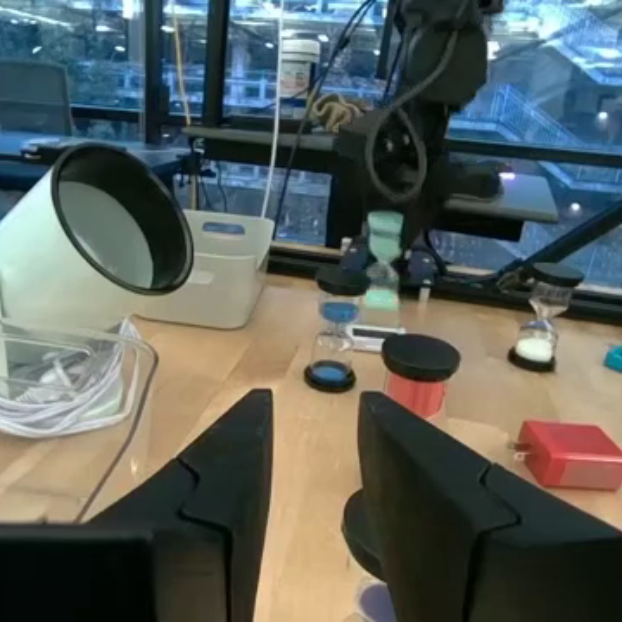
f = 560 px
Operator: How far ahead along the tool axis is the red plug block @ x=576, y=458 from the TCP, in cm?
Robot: 22.2
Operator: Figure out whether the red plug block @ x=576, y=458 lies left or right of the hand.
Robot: right
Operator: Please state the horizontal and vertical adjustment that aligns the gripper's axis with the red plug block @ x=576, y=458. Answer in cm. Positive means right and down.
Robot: [20.0, 16.1]
